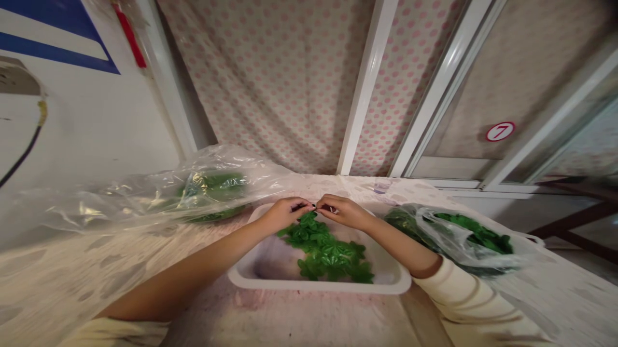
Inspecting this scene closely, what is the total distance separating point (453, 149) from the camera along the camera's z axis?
817 millimetres

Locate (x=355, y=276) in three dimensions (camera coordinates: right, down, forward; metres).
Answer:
(0.098, 0.252, 0.279)

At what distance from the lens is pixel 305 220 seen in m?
0.319

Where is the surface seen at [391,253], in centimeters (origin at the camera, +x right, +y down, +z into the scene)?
(15.0, 18.1, 25.8)

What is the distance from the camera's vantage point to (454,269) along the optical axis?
22.7cm

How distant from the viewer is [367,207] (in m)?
0.494

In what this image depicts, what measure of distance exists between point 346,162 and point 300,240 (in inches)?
21.39

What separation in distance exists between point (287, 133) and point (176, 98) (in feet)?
1.612

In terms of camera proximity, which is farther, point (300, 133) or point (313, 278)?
point (300, 133)

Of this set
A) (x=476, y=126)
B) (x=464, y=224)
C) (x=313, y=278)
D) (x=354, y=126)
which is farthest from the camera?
(x=476, y=126)

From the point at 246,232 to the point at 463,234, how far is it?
36.3 cm

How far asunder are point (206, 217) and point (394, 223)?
45.5cm

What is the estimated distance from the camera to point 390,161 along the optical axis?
862mm

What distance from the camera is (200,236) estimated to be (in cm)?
36.1

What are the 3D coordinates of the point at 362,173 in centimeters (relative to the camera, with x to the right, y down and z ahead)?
(36.9, -0.2, 93.3)

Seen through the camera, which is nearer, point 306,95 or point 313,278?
point 313,278

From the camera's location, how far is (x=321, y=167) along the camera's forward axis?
0.928 metres

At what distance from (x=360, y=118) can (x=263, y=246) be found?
684 millimetres

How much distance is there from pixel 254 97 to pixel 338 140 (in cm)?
47.9

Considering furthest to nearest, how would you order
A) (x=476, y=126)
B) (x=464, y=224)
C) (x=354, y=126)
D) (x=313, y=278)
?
1. (x=476, y=126)
2. (x=354, y=126)
3. (x=464, y=224)
4. (x=313, y=278)

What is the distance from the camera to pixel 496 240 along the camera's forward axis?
1.046 feet

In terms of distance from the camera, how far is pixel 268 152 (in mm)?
851

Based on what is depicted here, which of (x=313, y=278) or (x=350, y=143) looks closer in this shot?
(x=313, y=278)
